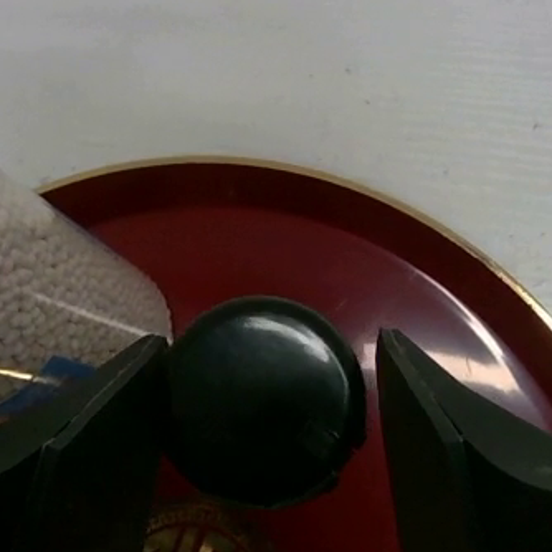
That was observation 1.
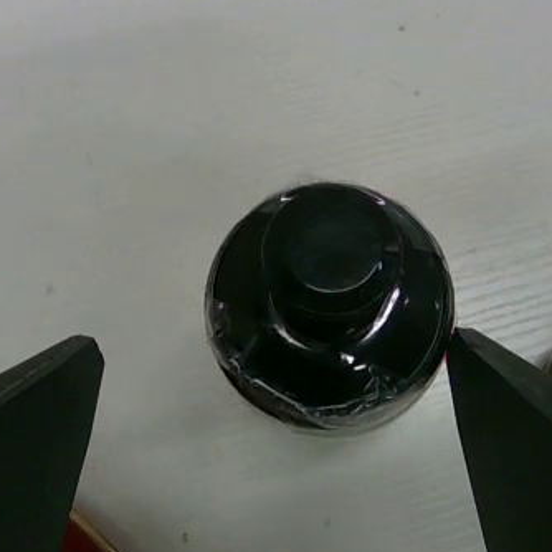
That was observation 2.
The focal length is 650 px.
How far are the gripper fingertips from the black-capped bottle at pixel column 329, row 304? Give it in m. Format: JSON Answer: {"value_m": 0.036}
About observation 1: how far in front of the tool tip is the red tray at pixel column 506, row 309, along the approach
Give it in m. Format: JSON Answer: {"value_m": 0.045}
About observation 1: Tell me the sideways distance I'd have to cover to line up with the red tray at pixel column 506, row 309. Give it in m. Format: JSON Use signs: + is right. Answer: {"right_m": 0.076}
